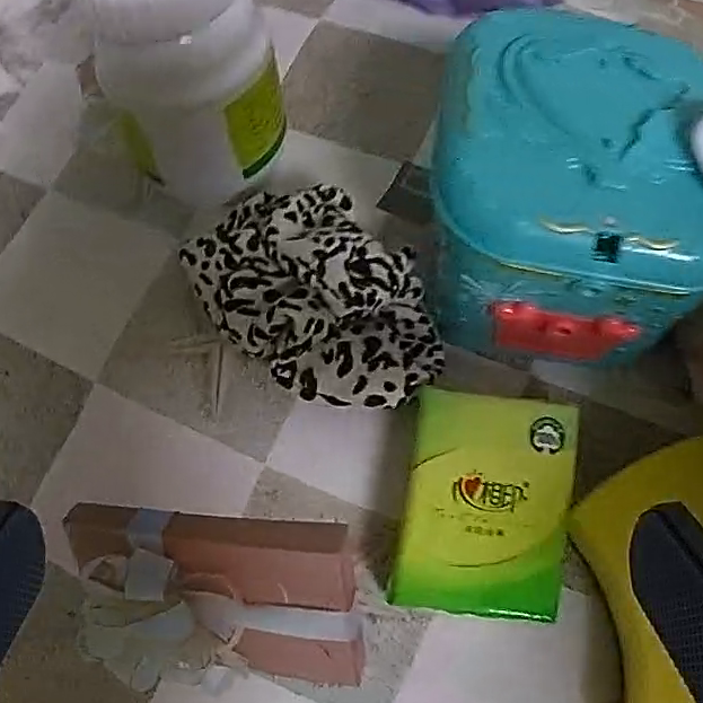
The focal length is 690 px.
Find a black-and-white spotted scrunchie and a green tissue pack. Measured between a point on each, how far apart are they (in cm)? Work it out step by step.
Black-and-white spotted scrunchie: pixel (289, 280), depth: about 21.3 cm
Green tissue pack: pixel (483, 539), depth: about 17.9 cm
Gap in the image plane: about 9.0 cm
Depth gap = 21.3 - 17.9 = 3.4 cm
Distance = sqrt(gap in the image plane^2 + depth gap^2) = sqrt(9.0^2 + 3.4^2) = 9.6 cm
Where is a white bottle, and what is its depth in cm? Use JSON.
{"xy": [189, 71], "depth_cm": 19.5}
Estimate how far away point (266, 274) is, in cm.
21.6
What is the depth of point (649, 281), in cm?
15.1
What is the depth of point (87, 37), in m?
0.309
